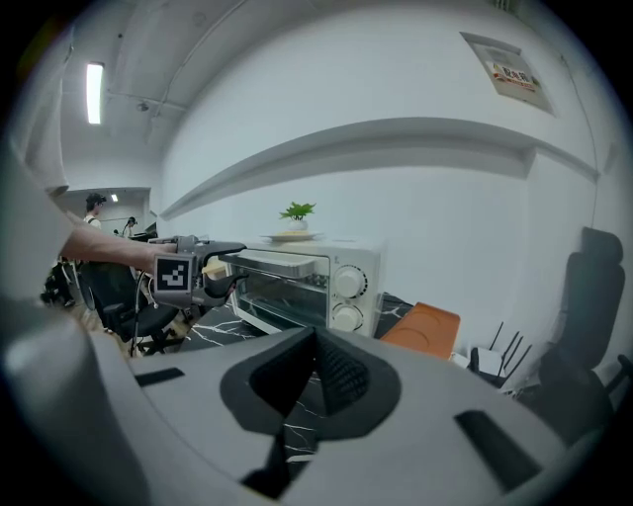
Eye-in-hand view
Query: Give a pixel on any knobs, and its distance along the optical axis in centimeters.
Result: 349,281, 20.9cm
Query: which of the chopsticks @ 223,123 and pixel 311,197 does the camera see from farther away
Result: No chopsticks in view, so I can't say.
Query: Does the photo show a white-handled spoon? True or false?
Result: false
